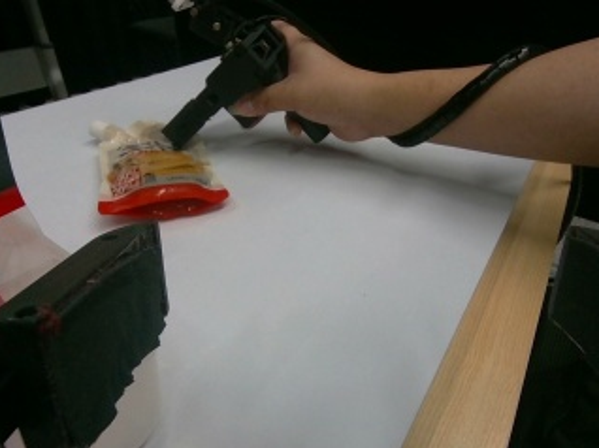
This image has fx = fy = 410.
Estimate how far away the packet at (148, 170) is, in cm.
33.2
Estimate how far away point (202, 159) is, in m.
0.361
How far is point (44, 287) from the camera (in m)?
0.066
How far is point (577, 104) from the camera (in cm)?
26.5
